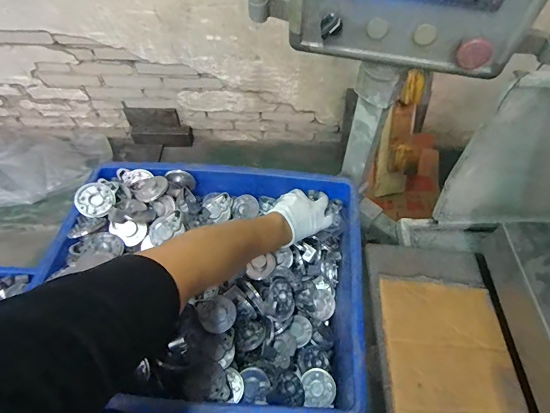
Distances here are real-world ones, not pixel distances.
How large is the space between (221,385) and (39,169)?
1390 millimetres

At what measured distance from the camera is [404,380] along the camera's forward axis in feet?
1.37

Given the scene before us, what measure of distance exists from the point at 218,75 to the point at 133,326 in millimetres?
1263

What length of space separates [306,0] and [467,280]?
18.14 inches

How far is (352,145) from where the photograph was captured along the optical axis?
0.67 meters

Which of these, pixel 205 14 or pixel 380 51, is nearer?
pixel 380 51

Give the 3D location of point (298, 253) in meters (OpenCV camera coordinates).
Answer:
(0.049, 0.096, 0.699)

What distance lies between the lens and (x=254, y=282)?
66.9cm

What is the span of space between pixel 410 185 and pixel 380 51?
1092mm

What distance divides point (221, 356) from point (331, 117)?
120.5 cm

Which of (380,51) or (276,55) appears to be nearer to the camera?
(380,51)

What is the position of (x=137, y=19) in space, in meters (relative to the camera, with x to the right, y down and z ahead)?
(-0.475, -0.648, 1.207)

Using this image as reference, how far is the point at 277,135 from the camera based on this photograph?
65.66 inches

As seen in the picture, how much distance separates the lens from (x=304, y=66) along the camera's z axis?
4.357ft

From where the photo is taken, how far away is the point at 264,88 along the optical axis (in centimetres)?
143.7

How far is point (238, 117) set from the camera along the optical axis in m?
1.59

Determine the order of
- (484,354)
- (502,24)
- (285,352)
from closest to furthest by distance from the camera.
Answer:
(502,24), (484,354), (285,352)

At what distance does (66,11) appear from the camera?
1.19m

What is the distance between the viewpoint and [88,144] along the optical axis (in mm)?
1681

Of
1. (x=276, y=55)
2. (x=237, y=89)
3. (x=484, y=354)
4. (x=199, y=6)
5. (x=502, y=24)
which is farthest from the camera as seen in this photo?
(x=237, y=89)

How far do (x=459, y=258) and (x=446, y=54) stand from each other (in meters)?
0.31

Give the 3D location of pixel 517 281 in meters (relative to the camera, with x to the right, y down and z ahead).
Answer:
(0.310, 0.096, 0.428)

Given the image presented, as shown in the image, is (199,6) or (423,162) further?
(423,162)
